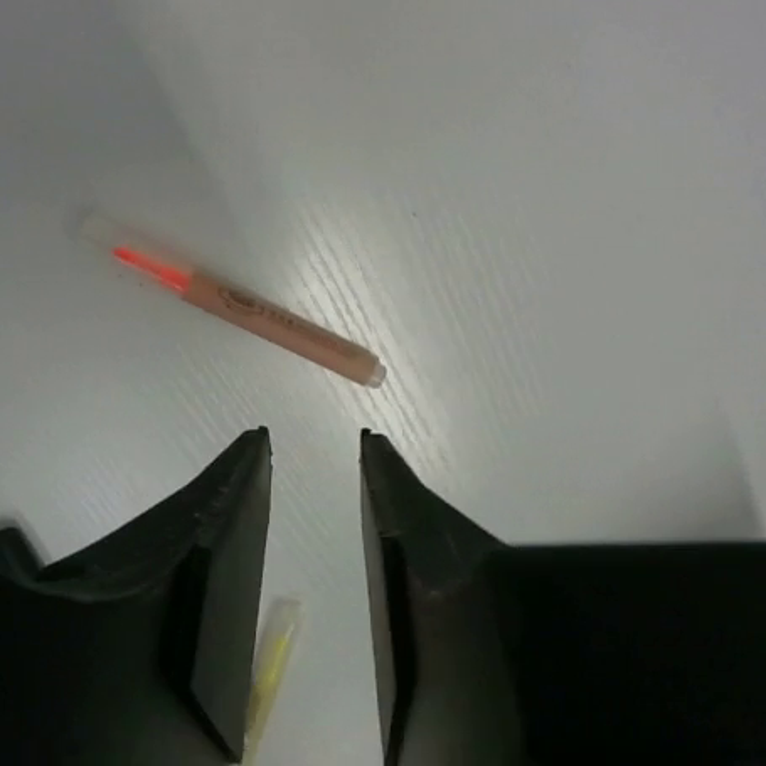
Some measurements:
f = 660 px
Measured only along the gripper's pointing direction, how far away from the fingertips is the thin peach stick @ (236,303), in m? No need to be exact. about 0.08 meters
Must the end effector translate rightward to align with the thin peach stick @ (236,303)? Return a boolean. false
